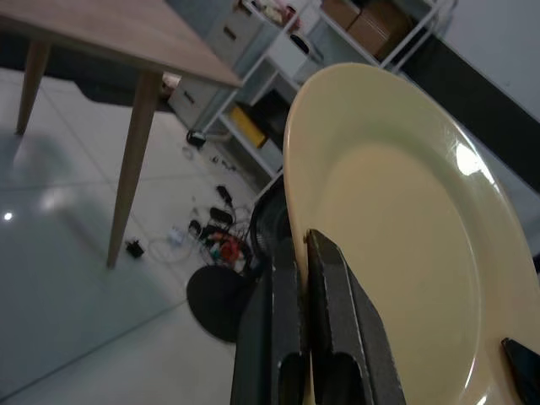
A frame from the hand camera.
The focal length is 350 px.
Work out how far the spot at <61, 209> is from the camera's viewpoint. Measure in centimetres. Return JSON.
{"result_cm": 101.4}
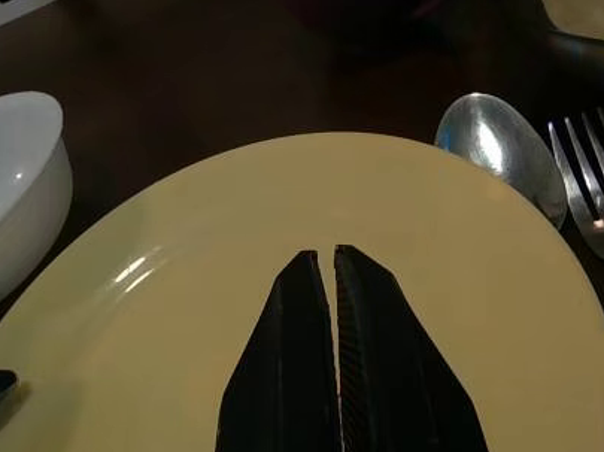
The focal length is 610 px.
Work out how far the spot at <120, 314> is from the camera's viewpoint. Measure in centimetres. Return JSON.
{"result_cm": 22.3}
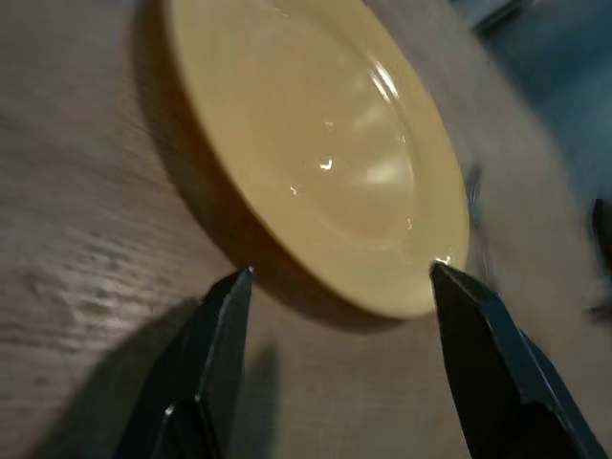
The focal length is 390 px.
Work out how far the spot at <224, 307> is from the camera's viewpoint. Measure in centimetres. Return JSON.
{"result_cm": 8.4}
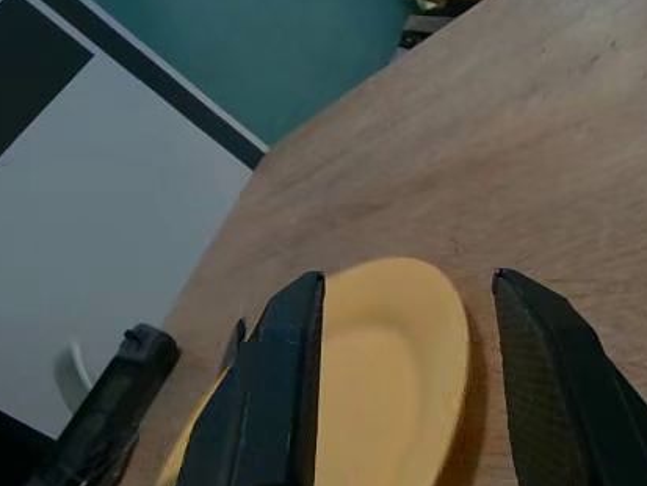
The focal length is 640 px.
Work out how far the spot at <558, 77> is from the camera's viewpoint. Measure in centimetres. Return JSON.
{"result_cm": 35.7}
